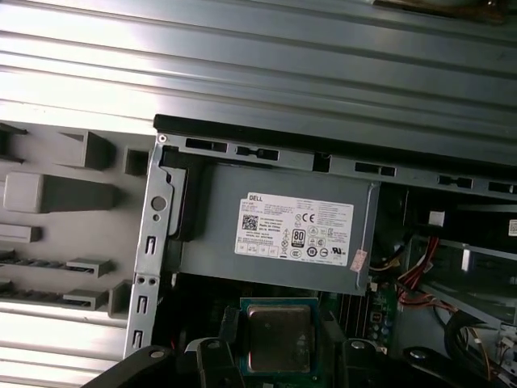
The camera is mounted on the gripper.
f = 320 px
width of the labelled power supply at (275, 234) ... 3.1 in
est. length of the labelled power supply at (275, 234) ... 4.7 in
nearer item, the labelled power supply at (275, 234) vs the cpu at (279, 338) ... The cpu
